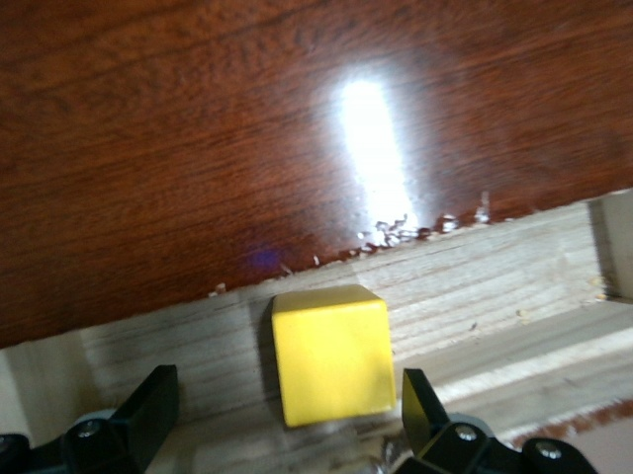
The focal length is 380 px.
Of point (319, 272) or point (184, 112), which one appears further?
point (319, 272)

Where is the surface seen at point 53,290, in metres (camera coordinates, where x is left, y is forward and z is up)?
(0.080, 0.114, -0.016)

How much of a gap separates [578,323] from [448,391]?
0.091 m

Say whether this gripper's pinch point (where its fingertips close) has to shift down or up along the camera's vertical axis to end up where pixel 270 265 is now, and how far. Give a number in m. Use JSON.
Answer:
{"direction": "up", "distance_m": 0.051}

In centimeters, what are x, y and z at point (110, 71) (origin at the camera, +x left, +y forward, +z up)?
(6.3, 11.5, 5.1)

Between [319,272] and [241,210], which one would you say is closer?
[241,210]

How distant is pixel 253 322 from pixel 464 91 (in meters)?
0.150

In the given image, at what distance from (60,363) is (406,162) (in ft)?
0.583

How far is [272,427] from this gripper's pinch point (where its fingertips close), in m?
0.041

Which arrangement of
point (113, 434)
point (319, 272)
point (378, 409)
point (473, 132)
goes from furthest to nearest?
1. point (319, 272)
2. point (378, 409)
3. point (473, 132)
4. point (113, 434)

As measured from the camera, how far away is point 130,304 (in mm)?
116

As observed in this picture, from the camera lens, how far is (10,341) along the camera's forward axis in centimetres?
11.3

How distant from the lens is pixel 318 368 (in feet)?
0.544

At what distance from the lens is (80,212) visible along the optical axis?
114mm

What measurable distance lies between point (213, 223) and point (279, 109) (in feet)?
0.136

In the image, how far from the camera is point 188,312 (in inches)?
8.02

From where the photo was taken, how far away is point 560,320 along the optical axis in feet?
0.713

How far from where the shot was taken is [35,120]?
4.46 inches

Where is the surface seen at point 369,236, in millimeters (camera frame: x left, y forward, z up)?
(-16, 123, 1)

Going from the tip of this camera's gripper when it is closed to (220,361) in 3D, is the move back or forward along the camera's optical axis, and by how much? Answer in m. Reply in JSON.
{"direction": "forward", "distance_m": 0.042}

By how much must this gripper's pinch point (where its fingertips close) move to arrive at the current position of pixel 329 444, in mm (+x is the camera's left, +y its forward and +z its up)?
(-16, 3, -31)

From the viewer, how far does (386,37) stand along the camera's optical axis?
0.403 feet

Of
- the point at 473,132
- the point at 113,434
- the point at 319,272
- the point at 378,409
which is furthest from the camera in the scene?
the point at 319,272

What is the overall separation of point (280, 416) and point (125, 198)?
13.4 cm

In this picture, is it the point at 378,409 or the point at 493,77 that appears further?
the point at 378,409

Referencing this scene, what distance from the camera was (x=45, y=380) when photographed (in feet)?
0.540

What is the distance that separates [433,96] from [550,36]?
0.153 feet
